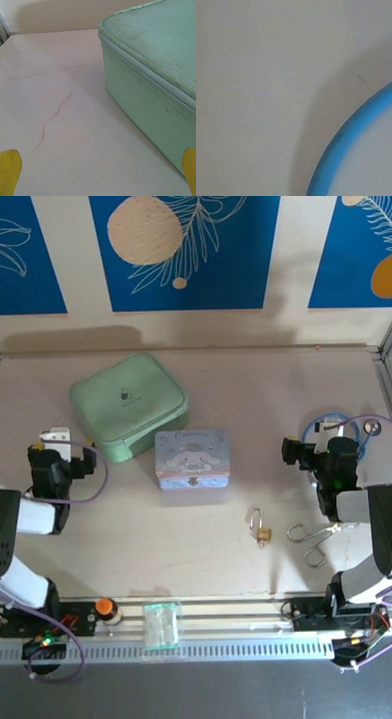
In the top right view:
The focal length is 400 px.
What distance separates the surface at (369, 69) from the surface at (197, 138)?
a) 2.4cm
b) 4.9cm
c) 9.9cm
c
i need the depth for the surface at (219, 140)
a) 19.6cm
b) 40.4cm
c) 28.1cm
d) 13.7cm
a
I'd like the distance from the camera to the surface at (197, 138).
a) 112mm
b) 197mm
b
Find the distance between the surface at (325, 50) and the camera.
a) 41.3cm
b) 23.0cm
b
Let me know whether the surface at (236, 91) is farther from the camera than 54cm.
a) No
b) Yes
a
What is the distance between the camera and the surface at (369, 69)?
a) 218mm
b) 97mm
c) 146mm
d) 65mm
a
